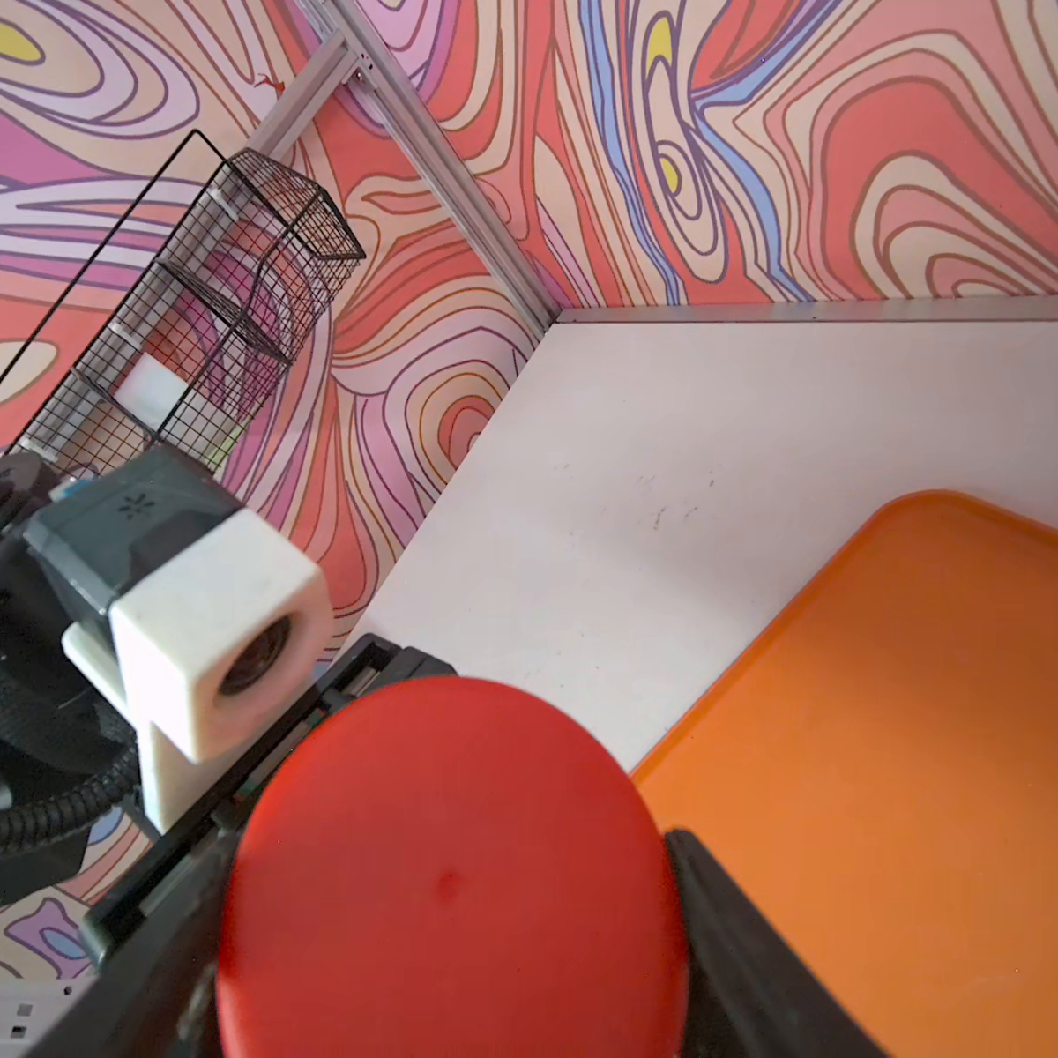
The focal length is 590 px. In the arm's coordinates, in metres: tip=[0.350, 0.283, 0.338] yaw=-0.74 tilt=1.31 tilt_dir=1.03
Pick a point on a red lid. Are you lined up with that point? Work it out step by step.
Red lid: pixel (450, 909)
Where the gripper would land if lowered vertically: (463, 865)
Offset right in the image ≈ 0.010 m (measured in the arm's xy plane; from this camera angle, the point appears left of the landing spot)
Offset up in the image ≈ -0.011 m
Image right, in the arm's axes = (cos(yaw), sin(yaw)) = (cos(-0.74), sin(-0.74)) = (0.738, -0.674)
Image up, in the arm's axes = (-sin(yaw), cos(yaw)) = (0.674, 0.738)
Move = offset right × image right + offset up × image up = 0.010 × (0.738, -0.674) + (-0.011) × (0.674, 0.738) = (0.000, -0.015) m
Goal = tip + move = (0.350, 0.283) + (0.000, -0.015) = (0.350, 0.268) m
Distance to move = √(0.000² + (-0.015)²) = 0.015 m
Lined up (within 0.02 m)? 0.015 < 0.02, so yes
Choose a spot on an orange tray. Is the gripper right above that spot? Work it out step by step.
Orange tray: pixel (1002, 773)
Where the gripper would land if lowered vertically: (463, 865)
Offset right in the image ≈ 0.112 m
Offset up in the image ≈ 0.101 m
Image right, in the arm's axes = (cos(yaw), sin(yaw)) = (cos(-0.74), sin(-0.74)) = (0.738, -0.674)
Image up, in the arm's axes = (-sin(yaw), cos(yaw)) = (0.674, 0.738)
Move = offset right × image right + offset up × image up = 0.112 × (0.738, -0.674) + 0.101 × (0.674, 0.738) = (0.151, -0.001) m
Goal = tip + move = (0.350, 0.283) + (0.151, -0.001) = (0.501, 0.282) m
Distance to move = √(0.151² + (-0.001)²) = 0.151 m
Lined up (within 0.02 m)? 0.151 ≥ 0.02, so no
